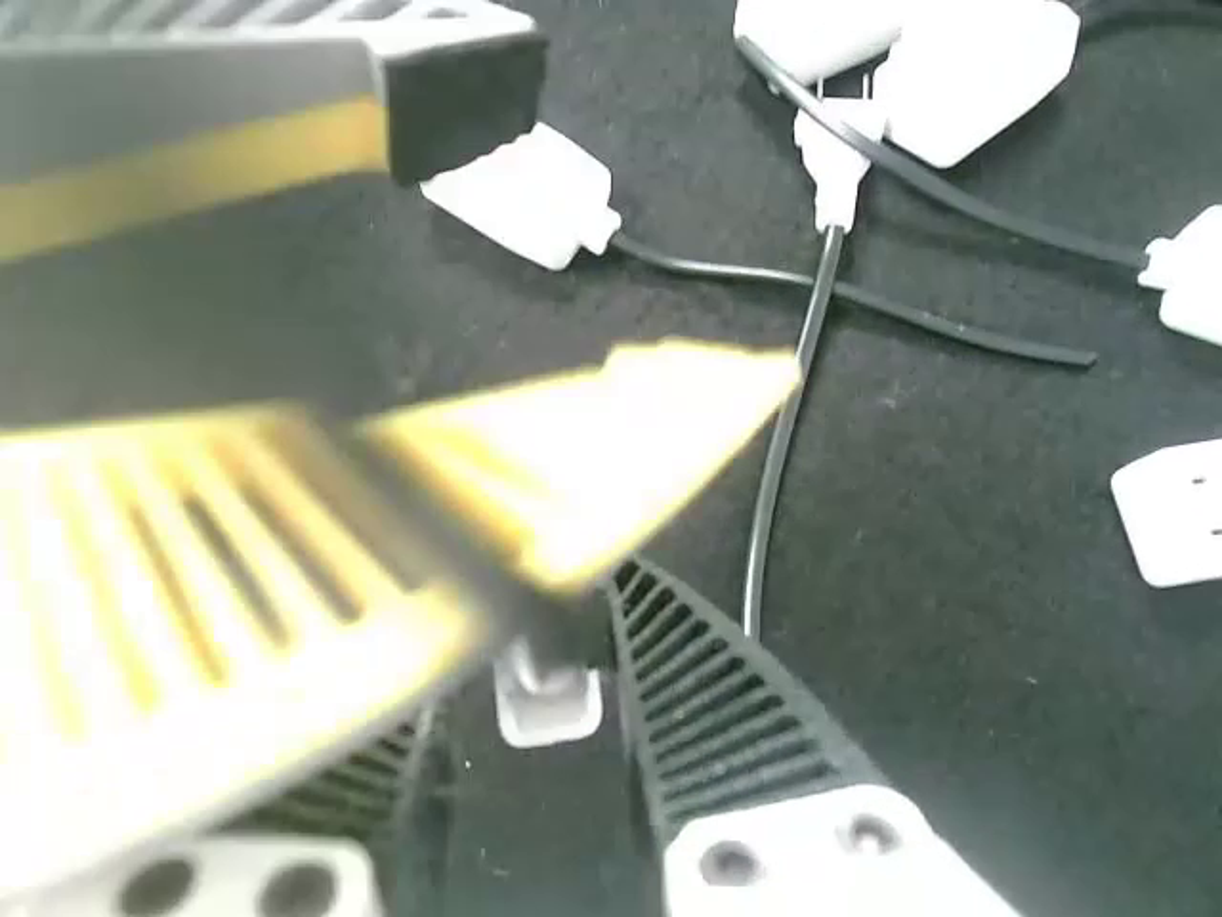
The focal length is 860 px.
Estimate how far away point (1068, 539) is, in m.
0.214
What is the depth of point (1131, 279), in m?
0.232
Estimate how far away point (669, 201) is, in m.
0.251
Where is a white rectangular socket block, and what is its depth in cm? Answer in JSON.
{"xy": [1169, 495], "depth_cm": 19.8}
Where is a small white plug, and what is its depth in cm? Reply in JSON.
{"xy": [537, 195], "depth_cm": 23.4}
